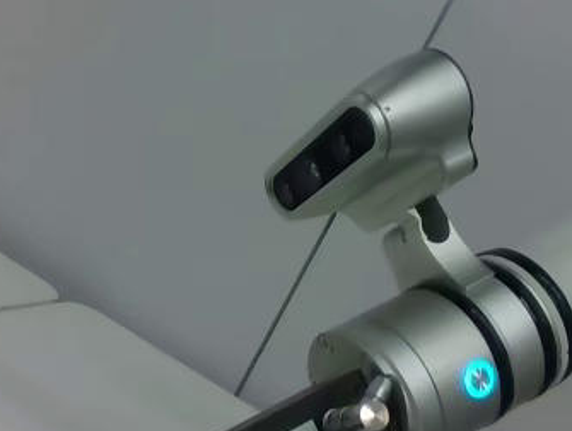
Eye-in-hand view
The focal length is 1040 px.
1. Please report how much more distance separates the camera from the point at column 28, row 370 than from the point at column 422, row 356. In millimetres, please. Leave out the unit.
263
2. I'm checking: the point at column 402, row 50 further than 400 millimeters from the camera? Reply YES or NO.
YES
3. Given the point at column 400, row 250 and the point at column 58, row 55, return the one closer to the camera.
point at column 400, row 250
4. Please give distance of the point at column 7, row 277 from the point at column 422, row 356. In millimetres, please. Leave out the unit.
510
5. Find the depth of the point at column 75, row 259. In millimetres, please. Leave out the unit.
908
